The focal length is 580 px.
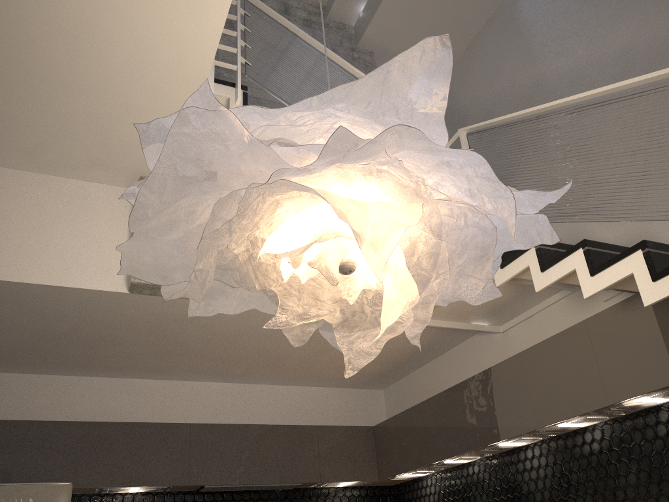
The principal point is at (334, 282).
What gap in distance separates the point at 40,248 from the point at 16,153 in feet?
2.07

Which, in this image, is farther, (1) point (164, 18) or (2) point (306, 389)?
(2) point (306, 389)

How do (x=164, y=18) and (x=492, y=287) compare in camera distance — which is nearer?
(x=492, y=287)

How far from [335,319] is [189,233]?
0.45 meters

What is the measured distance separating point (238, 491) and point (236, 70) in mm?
3702

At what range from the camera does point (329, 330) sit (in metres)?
1.87

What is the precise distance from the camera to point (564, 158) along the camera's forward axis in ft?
9.85

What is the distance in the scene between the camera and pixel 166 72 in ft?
10.6

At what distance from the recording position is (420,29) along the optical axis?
17.9 feet

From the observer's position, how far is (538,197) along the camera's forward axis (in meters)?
1.37

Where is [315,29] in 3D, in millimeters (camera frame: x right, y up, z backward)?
(-182, 2383, -5448)

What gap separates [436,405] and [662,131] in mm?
2946

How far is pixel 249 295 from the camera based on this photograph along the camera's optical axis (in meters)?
1.79

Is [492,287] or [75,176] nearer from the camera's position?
[492,287]

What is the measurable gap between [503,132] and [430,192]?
2.34 m

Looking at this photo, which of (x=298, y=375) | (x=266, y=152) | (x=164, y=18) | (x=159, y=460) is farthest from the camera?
(x=298, y=375)

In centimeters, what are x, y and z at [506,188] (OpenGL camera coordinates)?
(36, 20, -121)

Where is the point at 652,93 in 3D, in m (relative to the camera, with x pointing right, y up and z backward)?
(1.41, 0.84, -2.55)

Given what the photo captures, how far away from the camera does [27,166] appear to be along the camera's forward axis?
3.84 m

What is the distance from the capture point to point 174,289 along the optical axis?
1.69 m

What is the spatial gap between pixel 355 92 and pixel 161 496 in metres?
4.82

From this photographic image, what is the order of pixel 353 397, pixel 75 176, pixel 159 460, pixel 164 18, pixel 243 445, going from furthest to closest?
pixel 353 397 → pixel 243 445 → pixel 159 460 → pixel 75 176 → pixel 164 18

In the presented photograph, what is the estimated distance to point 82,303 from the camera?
390 cm
